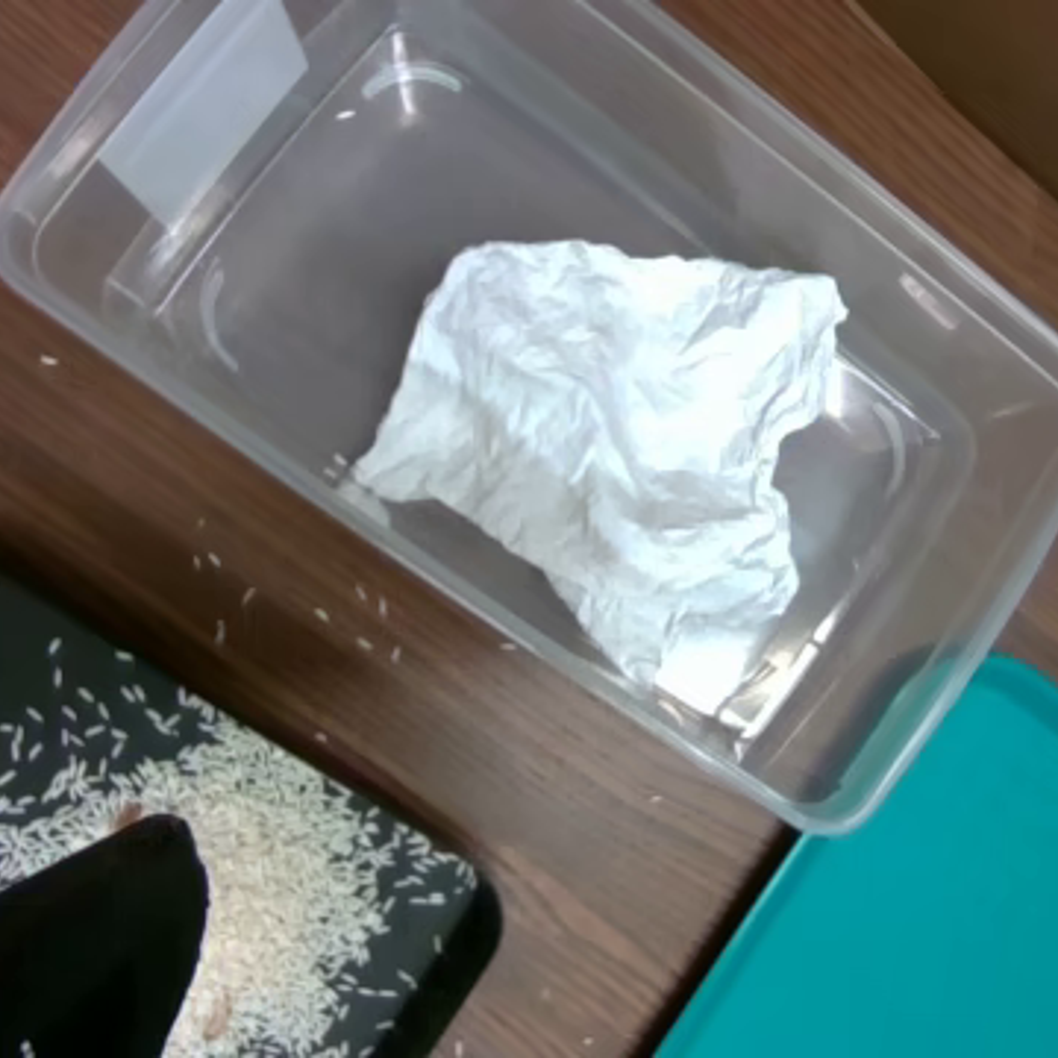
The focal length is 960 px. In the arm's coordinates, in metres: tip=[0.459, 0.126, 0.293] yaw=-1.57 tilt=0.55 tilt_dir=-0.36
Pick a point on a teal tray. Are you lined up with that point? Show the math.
Teal tray: at (918, 944)
Spot straight below the gripper: (507, 651)
Offset right in the picture ~ 0.179 m
Offset up in the picture ~ -0.128 m
Picture right, in the arm's axes = (cos(yaw), sin(yaw)) = (cos(-1.57), sin(-1.57)) = (0.001, -1.000)
Picture up, in the arm's axes = (-sin(yaw), cos(yaw)) = (1.000, 0.001)
Move = offset right * picture right + offset up * picture up = 0.179 * (0.001, -1.000) + (-0.128) * (1.000, 0.001) = (-0.128, -0.179) m
New position = tip + move = (0.459, 0.126) + (-0.128, -0.179) = (0.331, -0.053) m
Length of the move = sqrt((-0.128)**2 + (-0.179)**2) = 0.220 m
Lined up (within 0.02 m)? 0.220 >= 0.02, so no
